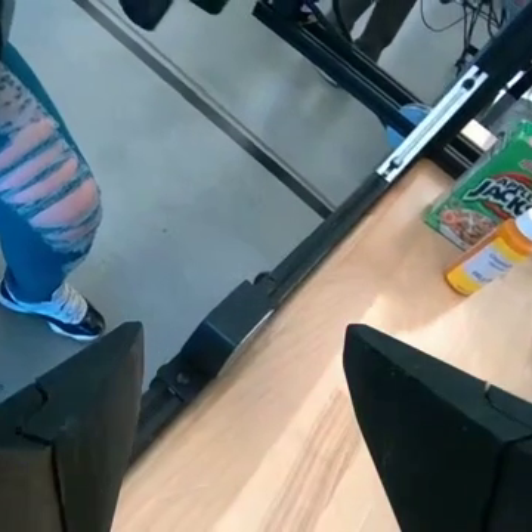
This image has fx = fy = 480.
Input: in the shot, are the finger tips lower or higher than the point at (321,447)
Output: higher
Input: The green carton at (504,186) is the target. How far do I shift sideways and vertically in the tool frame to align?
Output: 0.267 m to the right, then 0.033 m down
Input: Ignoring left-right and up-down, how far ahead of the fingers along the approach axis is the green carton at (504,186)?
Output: 0.344 m
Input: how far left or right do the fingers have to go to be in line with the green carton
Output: 0.267 m to the right
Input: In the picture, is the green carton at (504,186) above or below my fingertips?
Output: above
